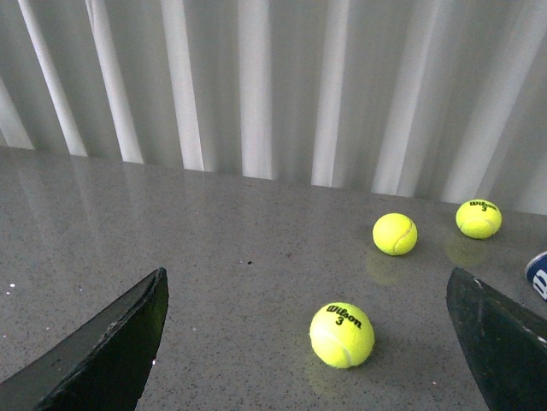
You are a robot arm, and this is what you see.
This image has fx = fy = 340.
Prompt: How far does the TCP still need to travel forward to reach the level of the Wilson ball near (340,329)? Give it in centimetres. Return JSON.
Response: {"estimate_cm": 16.8}

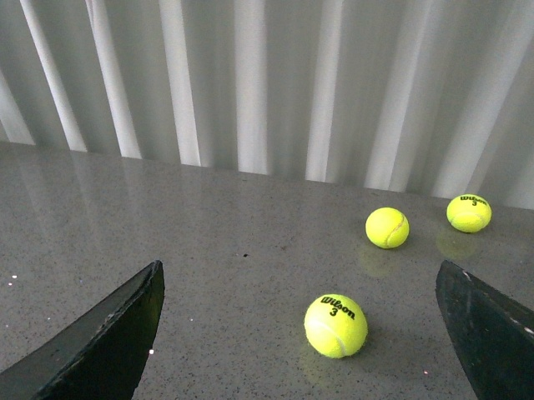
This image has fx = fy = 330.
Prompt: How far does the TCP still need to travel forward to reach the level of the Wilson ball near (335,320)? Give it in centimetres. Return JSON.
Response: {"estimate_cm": 16.9}

